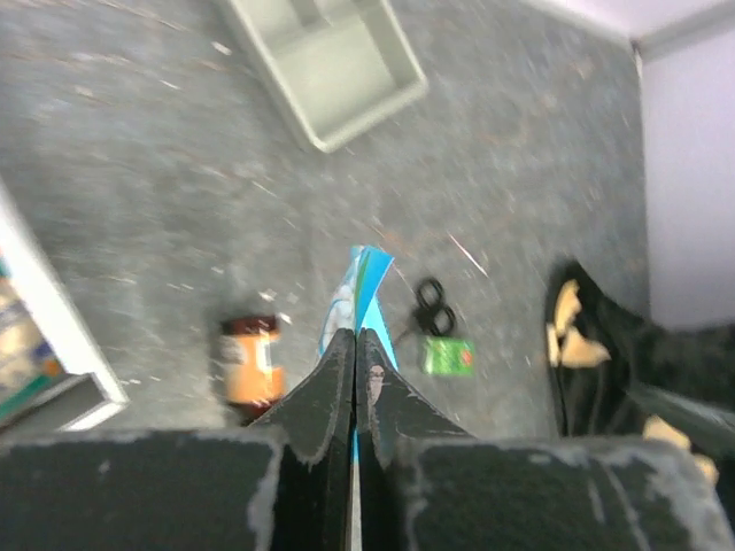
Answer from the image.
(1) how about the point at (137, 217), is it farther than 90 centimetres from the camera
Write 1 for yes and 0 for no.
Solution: 0
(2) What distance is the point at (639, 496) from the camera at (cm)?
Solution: 3.1
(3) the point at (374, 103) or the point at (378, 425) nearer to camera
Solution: point at (378, 425)
